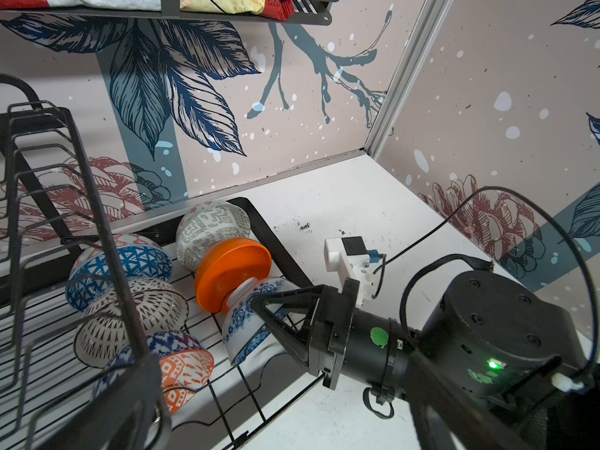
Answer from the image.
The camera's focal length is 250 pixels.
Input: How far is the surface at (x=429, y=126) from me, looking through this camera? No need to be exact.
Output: Around 0.67m
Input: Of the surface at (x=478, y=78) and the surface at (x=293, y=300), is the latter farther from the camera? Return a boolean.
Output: False
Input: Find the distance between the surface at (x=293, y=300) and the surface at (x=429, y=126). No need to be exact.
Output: Around 0.61m
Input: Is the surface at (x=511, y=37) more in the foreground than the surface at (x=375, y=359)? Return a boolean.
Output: False
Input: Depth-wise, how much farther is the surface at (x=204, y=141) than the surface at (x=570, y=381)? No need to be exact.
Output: Around 0.32m
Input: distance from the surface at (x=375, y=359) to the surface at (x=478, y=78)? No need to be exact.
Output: Around 0.61m
